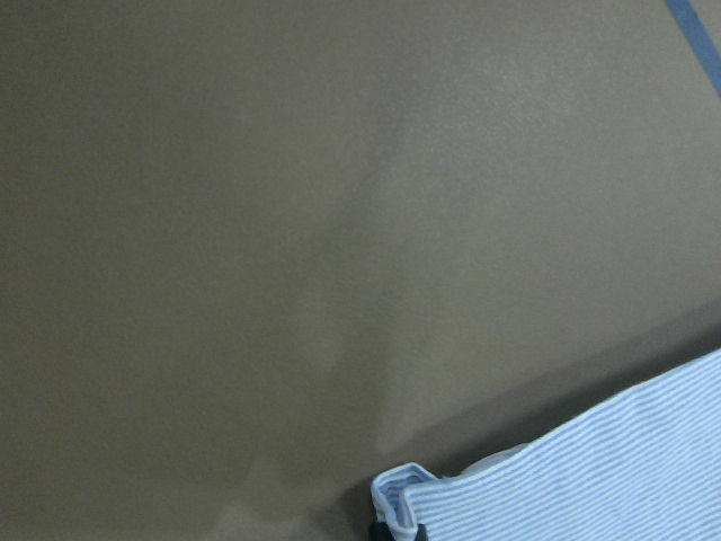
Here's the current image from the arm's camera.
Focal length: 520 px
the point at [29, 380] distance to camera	0.127 meters
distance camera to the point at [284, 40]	0.139 meters
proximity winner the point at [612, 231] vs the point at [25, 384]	the point at [25, 384]
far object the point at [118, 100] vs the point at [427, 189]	the point at [427, 189]
